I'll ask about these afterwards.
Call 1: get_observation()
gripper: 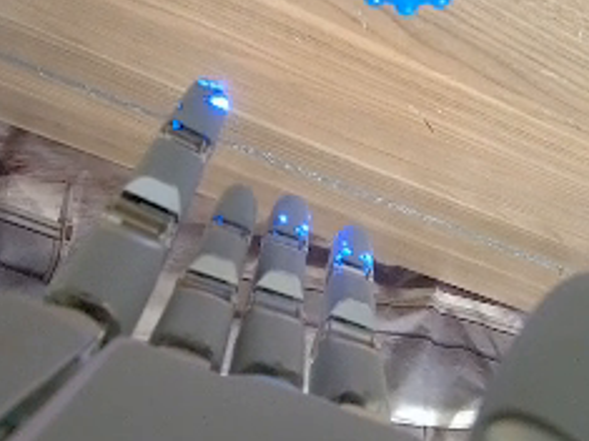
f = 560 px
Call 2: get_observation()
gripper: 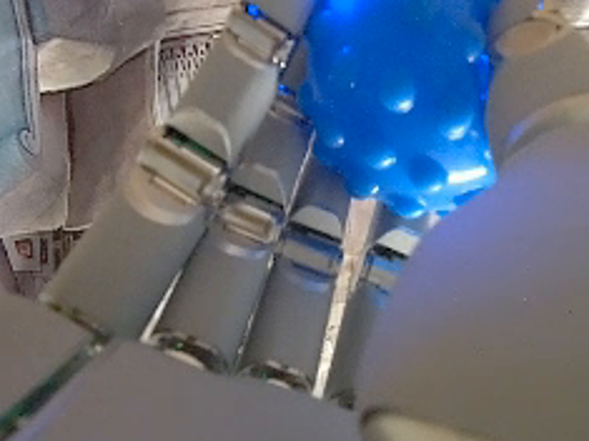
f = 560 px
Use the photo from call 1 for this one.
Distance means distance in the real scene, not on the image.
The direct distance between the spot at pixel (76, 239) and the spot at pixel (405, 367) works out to 48.6 centimetres.
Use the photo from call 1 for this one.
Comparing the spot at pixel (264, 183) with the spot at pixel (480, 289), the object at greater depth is the spot at pixel (480, 289).
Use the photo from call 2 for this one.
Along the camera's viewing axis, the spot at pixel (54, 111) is 70.6 centimetres out.
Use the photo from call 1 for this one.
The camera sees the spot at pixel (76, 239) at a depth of 72.8 centimetres.
